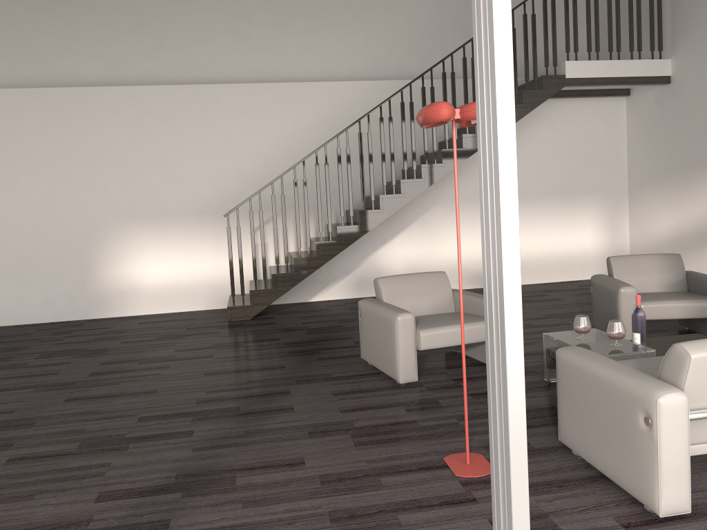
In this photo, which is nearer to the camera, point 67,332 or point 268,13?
point 67,332

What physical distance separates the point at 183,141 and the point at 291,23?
2.60 meters

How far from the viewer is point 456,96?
8.66 meters

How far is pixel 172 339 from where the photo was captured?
21.2ft

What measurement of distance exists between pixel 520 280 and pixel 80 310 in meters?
7.46

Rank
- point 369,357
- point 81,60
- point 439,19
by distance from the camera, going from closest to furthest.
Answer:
point 369,357, point 81,60, point 439,19

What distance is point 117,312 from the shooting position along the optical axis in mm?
8062

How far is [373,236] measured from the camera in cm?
857

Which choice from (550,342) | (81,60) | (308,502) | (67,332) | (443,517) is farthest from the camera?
(81,60)

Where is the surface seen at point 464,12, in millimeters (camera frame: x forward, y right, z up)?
(9632, 1745, 3600)

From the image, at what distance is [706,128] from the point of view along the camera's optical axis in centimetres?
753

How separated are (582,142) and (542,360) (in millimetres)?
5107

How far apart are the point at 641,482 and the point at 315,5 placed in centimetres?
831

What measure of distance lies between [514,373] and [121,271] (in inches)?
282

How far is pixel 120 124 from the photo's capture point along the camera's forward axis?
7.94 m

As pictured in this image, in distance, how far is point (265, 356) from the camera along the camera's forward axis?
5527 millimetres

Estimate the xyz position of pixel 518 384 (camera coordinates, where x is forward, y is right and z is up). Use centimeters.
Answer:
(179, 48, -42)

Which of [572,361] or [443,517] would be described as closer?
[443,517]

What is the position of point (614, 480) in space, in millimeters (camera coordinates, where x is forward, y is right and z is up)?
(2727, 1165, -1067)

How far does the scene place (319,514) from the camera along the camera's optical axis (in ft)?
8.77

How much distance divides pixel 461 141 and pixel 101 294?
5.06 meters

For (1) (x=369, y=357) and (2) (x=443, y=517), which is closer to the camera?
(2) (x=443, y=517)

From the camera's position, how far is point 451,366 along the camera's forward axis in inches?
192
